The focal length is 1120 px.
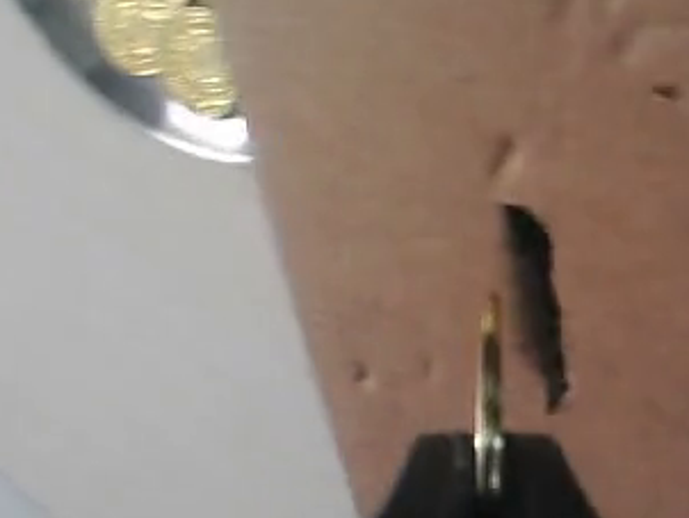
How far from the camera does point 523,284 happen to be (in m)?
0.196

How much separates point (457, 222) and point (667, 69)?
5.4 centimetres

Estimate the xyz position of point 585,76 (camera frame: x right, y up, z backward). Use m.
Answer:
(0.036, 0.028, -0.166)

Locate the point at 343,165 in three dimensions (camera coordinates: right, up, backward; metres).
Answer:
(0.000, 0.018, -0.211)

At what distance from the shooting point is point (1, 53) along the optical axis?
0.473 meters

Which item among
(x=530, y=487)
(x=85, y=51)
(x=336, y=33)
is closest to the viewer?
(x=530, y=487)

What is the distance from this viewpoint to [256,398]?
48.8cm

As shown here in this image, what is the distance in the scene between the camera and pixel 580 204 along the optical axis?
17.9 cm

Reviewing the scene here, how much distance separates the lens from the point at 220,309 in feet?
1.543

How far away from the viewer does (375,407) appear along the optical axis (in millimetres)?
244

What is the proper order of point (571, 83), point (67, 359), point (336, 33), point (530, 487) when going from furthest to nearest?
1. point (67, 359)
2. point (336, 33)
3. point (571, 83)
4. point (530, 487)

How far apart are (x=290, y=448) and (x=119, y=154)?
0.143m

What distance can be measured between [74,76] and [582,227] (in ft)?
0.955

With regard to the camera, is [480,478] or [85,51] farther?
[85,51]

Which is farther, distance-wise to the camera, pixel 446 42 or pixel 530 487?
pixel 446 42

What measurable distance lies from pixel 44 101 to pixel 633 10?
356 mm

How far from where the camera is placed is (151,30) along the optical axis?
0.396m

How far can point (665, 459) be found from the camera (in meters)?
0.196

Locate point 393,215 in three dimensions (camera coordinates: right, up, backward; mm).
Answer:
(9, 8, -209)

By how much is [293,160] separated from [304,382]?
0.249 meters

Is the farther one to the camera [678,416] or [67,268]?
[67,268]

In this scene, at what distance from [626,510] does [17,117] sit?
0.356 metres

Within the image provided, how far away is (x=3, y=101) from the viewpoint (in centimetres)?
49.1
